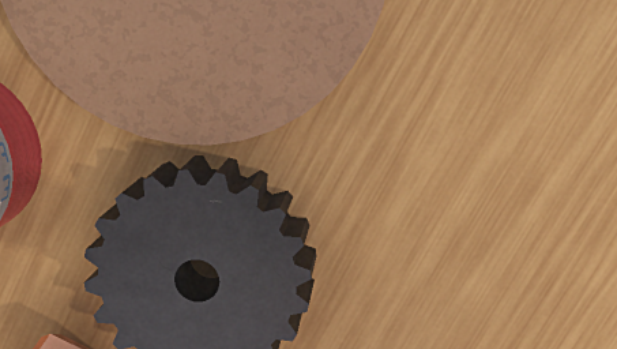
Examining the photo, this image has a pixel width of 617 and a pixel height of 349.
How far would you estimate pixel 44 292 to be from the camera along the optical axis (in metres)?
0.197

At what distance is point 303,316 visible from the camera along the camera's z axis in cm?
19.2

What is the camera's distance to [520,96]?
6.80 inches

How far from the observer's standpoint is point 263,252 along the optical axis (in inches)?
6.80

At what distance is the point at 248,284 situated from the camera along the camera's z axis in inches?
6.89

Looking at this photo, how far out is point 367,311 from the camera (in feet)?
0.623

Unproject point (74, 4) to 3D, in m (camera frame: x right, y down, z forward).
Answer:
(-0.053, -0.039, 0.173)

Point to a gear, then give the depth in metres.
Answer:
(188, 300), 0.178 metres

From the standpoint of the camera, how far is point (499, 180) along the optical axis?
0.178 metres

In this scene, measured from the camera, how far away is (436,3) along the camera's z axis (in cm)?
16.9

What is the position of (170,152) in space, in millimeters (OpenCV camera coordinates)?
(-33, -6, 184)
